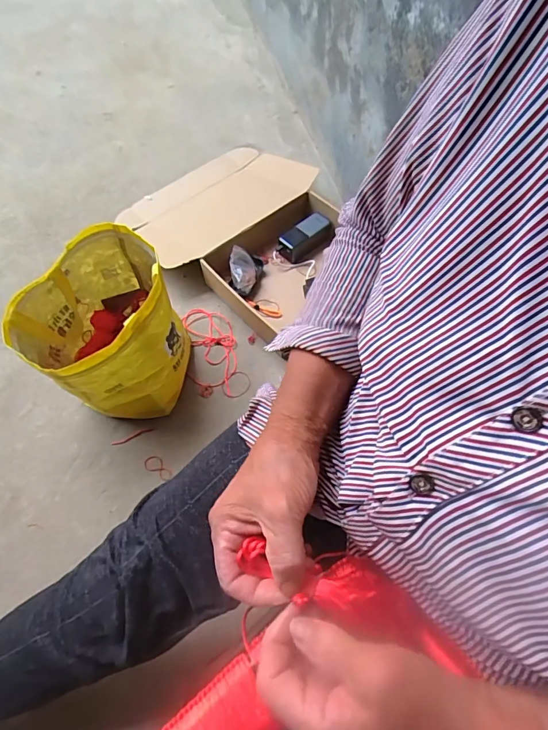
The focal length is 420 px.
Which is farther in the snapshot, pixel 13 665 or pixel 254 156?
pixel 254 156

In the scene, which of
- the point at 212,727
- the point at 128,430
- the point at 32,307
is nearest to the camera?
the point at 212,727

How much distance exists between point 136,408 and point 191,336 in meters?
0.192

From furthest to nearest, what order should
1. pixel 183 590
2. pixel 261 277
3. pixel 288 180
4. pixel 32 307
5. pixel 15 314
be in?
pixel 288 180, pixel 261 277, pixel 32 307, pixel 15 314, pixel 183 590

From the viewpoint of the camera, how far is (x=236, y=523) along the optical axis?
11.43 inches

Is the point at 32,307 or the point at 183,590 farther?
the point at 32,307

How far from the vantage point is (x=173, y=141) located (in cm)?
111.7

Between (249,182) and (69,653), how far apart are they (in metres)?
0.980

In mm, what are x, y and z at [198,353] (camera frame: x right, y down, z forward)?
(-156, -24, 861)

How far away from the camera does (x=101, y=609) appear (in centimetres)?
42.3

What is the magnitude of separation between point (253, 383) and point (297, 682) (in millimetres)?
603

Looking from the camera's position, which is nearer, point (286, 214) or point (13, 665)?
point (13, 665)

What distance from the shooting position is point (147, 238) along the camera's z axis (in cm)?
103.3

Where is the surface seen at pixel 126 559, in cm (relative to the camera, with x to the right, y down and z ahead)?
(-14.8, 19.5, 41.8)

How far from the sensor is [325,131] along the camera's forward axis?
95.6 centimetres

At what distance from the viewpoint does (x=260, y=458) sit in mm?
305

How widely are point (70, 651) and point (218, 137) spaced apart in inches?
46.37

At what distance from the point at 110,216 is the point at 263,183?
1.291 ft

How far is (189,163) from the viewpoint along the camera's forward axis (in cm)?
114.7

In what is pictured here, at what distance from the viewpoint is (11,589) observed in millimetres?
656

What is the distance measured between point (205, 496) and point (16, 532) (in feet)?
1.657

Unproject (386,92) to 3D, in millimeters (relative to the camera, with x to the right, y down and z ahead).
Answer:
(199, -483, 739)

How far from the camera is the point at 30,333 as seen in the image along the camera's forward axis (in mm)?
657
